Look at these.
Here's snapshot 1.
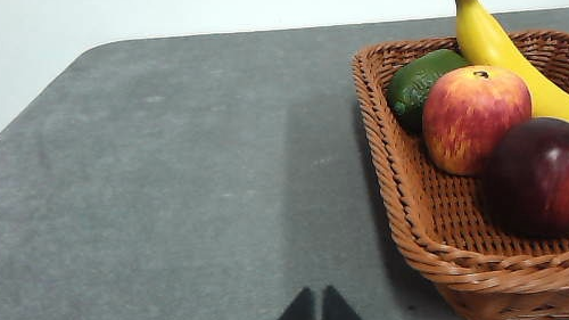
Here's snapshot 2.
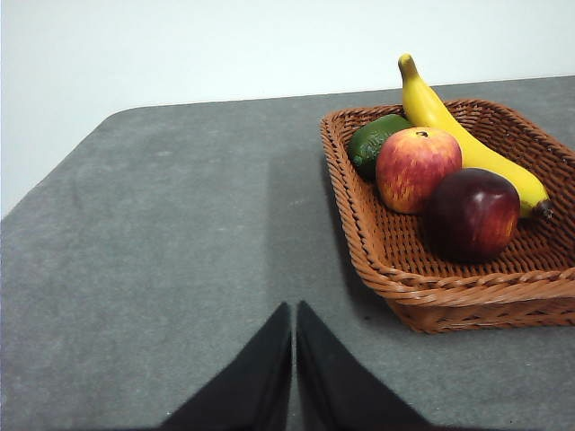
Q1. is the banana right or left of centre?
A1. right

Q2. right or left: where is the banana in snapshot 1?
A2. right

